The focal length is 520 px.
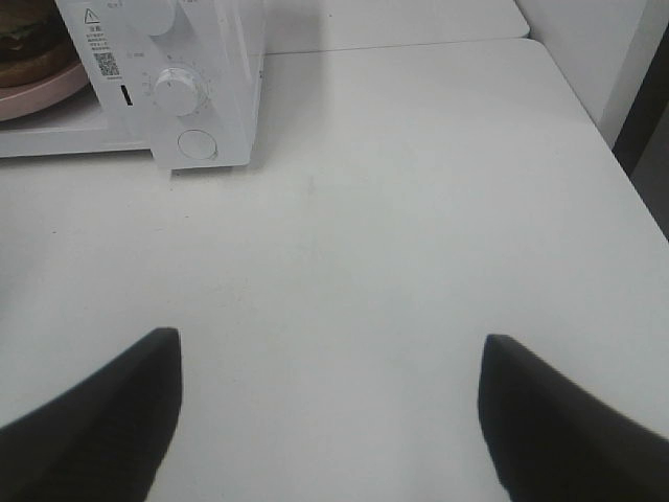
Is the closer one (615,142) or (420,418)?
(420,418)

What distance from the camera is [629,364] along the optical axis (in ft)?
1.23

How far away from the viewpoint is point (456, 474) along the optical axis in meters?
0.33

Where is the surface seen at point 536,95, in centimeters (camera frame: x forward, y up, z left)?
(59.2, 15.3, -22.7)

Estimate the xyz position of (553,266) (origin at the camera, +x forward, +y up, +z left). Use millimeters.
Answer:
(436, -28, -181)

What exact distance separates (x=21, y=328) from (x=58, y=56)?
255 millimetres

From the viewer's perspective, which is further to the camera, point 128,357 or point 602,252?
point 602,252

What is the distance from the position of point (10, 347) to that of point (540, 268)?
433 mm

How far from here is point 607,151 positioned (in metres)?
0.53

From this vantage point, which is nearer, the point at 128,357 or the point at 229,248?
the point at 128,357

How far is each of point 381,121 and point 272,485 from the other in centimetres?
38.4

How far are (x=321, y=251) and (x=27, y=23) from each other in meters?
0.33

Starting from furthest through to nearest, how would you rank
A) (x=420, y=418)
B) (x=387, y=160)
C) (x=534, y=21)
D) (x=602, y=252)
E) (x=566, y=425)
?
(x=534, y=21) → (x=387, y=160) → (x=602, y=252) → (x=420, y=418) → (x=566, y=425)

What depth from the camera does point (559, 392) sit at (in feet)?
0.29

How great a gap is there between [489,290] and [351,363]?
12.8 centimetres

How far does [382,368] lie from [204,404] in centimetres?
13.1

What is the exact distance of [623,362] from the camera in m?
0.38

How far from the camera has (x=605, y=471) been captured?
0.07 metres

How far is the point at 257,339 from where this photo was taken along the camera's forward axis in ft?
1.34

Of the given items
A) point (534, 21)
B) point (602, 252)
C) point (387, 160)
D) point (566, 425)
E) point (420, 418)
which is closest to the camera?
point (566, 425)

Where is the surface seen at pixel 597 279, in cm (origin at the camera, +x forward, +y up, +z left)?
(42.5, -3.8, -21.1)

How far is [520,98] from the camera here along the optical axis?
59.1 cm

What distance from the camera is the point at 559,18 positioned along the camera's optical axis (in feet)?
2.08
